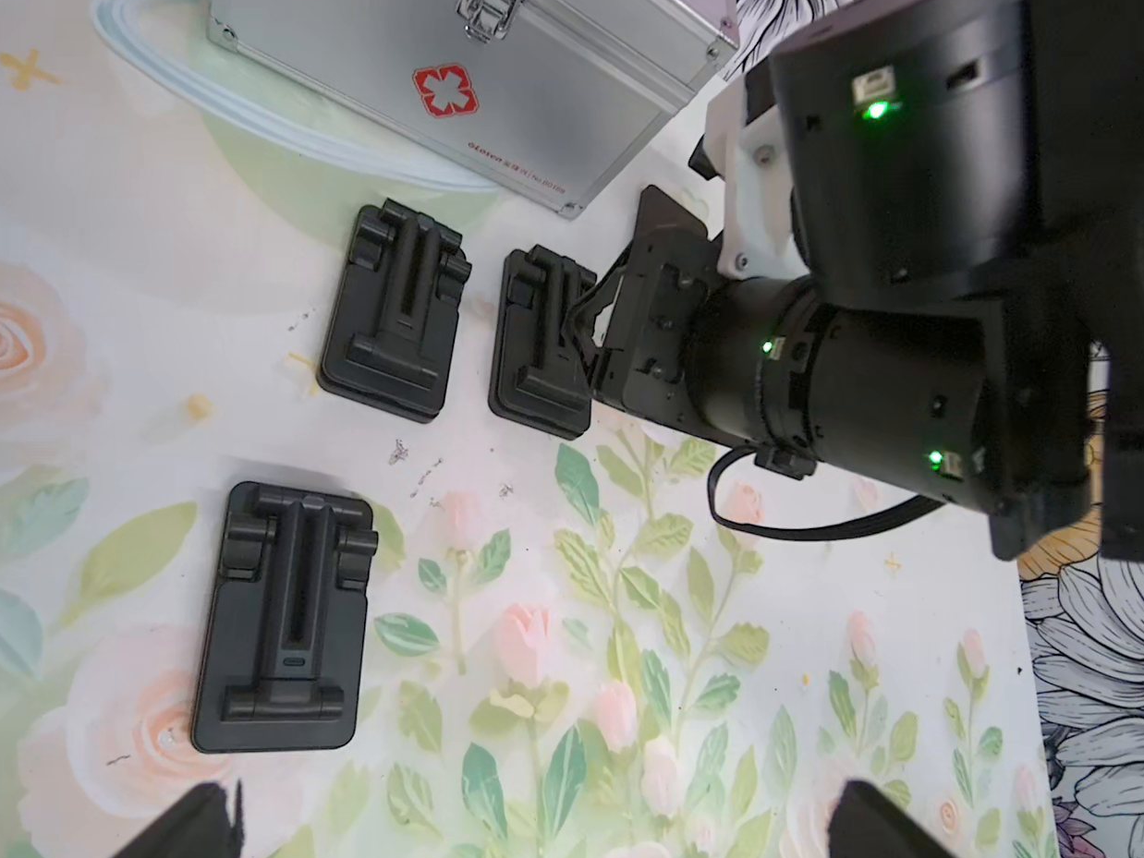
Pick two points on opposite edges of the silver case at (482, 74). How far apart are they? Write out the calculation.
Physical size: about 24.5 cm
Opposite edges: (287, 74), (711, 74)
Size in the image = 711 - 287 = 424 px
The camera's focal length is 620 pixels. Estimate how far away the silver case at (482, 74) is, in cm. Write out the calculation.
Depth = focal length * physical size / size in the image = 620 * 24.5 / 424 = 35.8 cm
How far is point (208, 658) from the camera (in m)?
0.269
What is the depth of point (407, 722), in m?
0.322
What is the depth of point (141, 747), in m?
0.262
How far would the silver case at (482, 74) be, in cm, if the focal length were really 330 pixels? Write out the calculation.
Depth = focal length * physical size / size in the image = 330 * 24.5 / 424 = 19.1 cm
